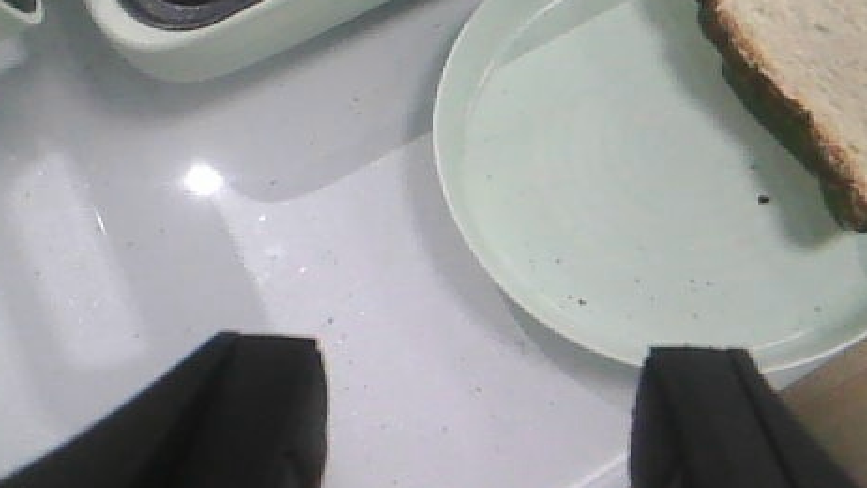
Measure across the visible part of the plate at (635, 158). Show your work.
Real size ≈ 17.8 cm
Opposite edges: (483, 3), (854, 340)
Size in pixels = √((854 − 483)² + (340 − 3)²) = 501 px
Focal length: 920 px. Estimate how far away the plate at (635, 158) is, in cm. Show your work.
Depth = focal length × real size / size in pixels = 920 × 17.8 / 501 = 32.7 cm
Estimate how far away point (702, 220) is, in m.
0.330
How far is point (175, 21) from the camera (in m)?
0.312
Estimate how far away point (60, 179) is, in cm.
35.6
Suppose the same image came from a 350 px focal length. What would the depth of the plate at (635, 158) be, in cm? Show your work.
Depth = focal length × real size / size in pixels = 350 × 17.8 / 501 = 12.4 cm
